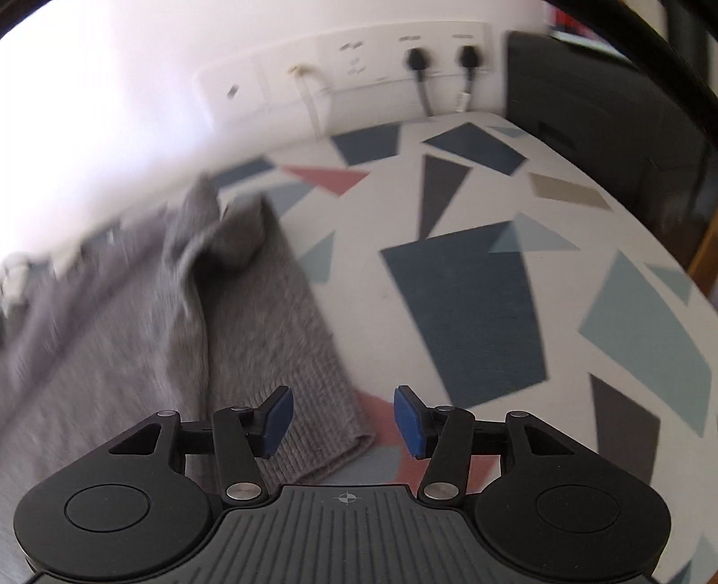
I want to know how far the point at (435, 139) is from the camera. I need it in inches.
approx. 15.3 in
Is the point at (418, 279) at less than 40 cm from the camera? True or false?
true
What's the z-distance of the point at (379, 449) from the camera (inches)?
approx. 6.6 in
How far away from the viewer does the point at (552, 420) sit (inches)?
approx. 6.1 in
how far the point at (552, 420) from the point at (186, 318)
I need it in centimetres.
approx. 24.2 cm
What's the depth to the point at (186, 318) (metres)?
approx. 0.222 m
